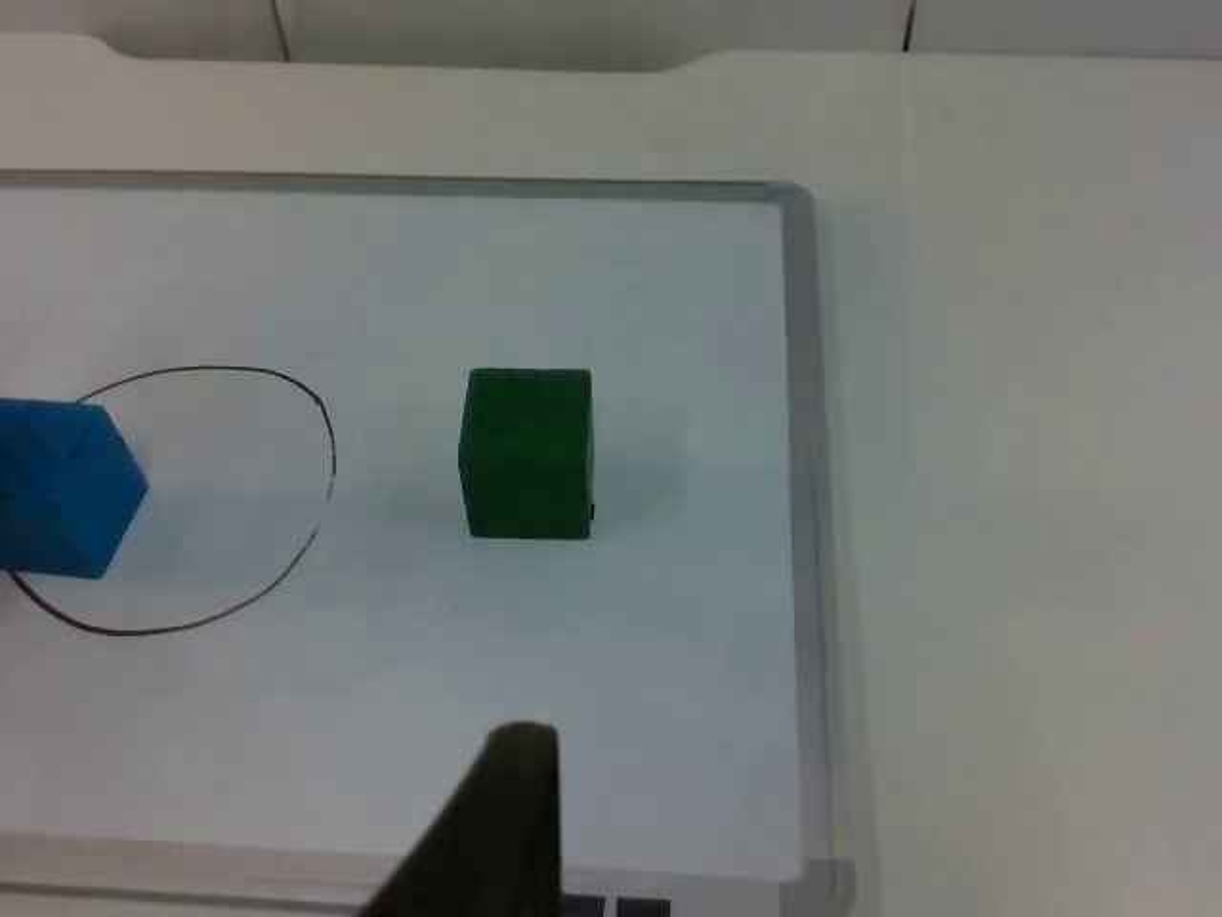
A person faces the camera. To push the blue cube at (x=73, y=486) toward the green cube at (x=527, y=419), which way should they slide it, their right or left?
left
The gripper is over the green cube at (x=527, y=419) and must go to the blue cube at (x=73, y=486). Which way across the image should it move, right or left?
left
